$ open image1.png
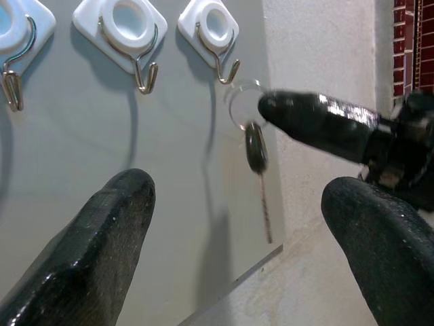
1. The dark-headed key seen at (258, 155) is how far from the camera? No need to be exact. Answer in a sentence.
It's 19 cm away.
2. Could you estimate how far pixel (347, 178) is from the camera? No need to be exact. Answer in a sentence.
It's 9 cm away.
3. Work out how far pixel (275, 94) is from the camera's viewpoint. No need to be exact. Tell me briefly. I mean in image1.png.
Estimated at 16 cm.
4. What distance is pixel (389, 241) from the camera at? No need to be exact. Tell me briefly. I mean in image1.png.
Estimated at 7 cm.
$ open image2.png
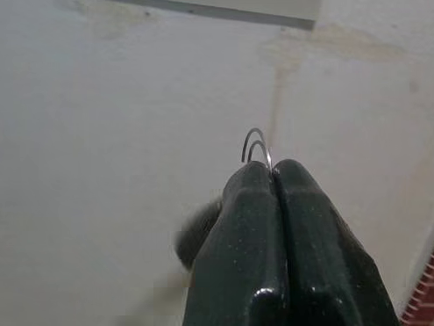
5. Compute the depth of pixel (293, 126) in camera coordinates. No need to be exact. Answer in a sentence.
The depth is 50 cm.
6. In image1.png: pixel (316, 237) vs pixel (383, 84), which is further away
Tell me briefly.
Probably pixel (383, 84).
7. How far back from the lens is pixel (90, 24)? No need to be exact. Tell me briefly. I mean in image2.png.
Maybe 45 cm.
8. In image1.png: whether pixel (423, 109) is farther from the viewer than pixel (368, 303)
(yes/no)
yes
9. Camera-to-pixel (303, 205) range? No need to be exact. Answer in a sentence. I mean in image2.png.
I'd say 7 cm.
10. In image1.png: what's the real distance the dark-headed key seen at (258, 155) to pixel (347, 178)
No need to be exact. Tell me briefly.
Just about 9 cm.
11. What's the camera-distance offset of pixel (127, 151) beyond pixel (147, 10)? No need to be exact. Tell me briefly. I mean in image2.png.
Around 9 cm deeper.
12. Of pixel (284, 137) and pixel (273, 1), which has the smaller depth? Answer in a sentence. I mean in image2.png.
Pixel (273, 1) is closer.
